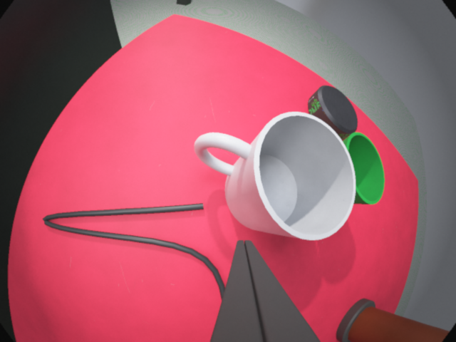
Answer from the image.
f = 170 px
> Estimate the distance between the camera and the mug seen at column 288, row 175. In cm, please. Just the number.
18.4
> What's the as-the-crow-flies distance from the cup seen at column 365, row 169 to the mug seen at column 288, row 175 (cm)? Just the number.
9.3
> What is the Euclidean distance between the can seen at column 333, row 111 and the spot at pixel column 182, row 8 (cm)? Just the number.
284.1
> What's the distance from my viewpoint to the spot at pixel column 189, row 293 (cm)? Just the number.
13.6
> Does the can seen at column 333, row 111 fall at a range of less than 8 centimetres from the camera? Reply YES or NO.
NO
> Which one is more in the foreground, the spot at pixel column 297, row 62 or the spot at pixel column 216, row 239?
spot at pixel column 216, row 239
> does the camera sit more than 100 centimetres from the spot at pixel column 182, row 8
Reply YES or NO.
YES
